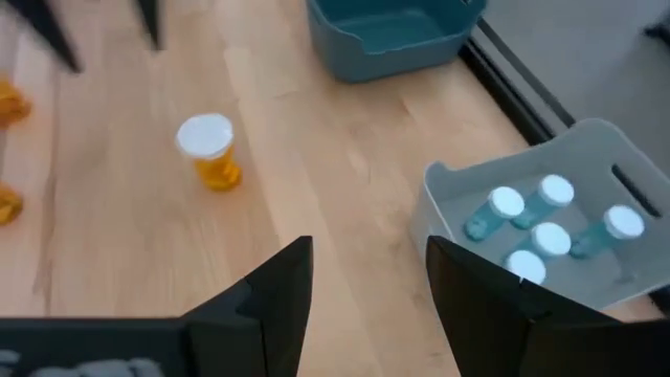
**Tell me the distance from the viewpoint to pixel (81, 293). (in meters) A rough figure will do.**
The depth is 0.27 meters.

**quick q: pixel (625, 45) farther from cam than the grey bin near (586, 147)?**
yes

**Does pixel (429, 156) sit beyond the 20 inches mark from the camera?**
no

